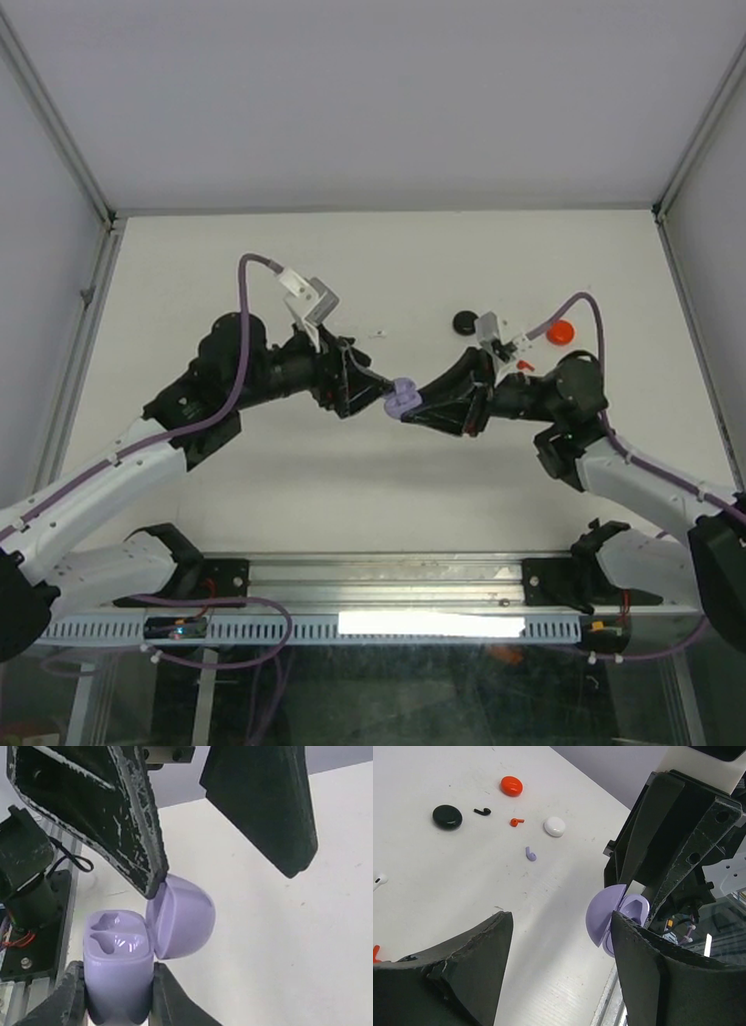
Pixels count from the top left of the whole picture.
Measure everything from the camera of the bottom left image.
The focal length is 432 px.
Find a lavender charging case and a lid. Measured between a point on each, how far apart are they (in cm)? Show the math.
Lavender charging case: pixel (118, 965), depth ≈ 11.4 cm
Lid: pixel (179, 916), depth ≈ 11.9 cm
Difference in the image plane ≈ 2.1 cm
Depth difference = 11.9 - 11.4 = 0.5 cm
Distance = √(difference in the image plane² + depth difference²) = √(2.1² + 0.5²) = 2.2 cm
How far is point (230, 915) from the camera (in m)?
0.484
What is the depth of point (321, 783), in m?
0.644
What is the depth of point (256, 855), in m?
0.554
